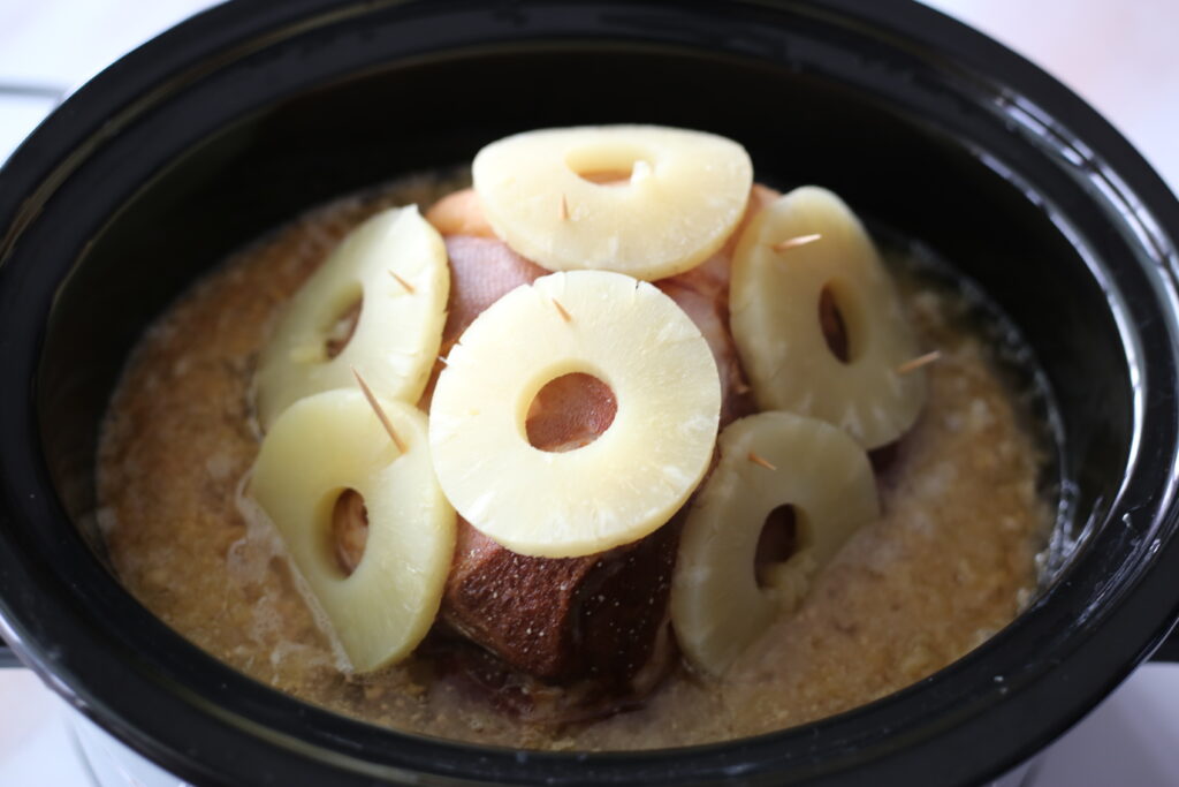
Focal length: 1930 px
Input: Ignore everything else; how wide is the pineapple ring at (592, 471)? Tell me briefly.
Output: Best guess: 8.4 centimeters.
